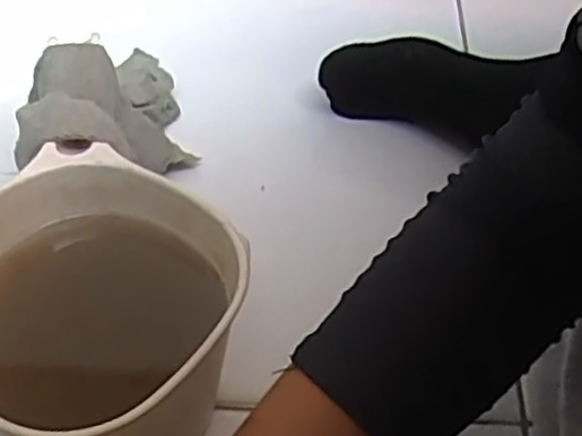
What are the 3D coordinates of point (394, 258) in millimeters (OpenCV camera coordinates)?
(44, 17, 339)

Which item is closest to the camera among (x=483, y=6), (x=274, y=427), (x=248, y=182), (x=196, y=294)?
(x=274, y=427)

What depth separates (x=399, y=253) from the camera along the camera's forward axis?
0.339 m

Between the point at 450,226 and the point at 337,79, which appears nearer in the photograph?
the point at 450,226

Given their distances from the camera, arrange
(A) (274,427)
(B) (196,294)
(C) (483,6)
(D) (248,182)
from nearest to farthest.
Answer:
(A) (274,427), (B) (196,294), (D) (248,182), (C) (483,6)

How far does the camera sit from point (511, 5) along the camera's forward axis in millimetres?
682

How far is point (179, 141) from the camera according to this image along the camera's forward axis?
0.553 meters

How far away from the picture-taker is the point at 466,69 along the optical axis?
543 millimetres

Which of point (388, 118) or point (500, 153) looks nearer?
point (500, 153)

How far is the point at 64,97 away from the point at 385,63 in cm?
22.8

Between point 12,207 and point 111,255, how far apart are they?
0.220 ft

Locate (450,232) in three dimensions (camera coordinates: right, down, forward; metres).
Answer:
(0.066, 0.006, 0.331)

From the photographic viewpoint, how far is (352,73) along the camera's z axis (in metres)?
0.551

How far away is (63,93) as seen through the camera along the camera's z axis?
42.7cm

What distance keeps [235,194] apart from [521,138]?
0.846ft

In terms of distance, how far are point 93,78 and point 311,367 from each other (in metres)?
0.218

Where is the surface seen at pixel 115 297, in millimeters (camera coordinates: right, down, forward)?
(-100, 45, 444)

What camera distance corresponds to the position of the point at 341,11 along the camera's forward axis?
0.686 metres

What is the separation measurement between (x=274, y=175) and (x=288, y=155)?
20mm

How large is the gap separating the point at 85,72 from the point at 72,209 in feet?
0.260

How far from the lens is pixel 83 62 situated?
1.463 feet

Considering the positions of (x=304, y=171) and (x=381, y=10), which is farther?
(x=381, y=10)

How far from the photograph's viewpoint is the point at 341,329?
1.085 feet
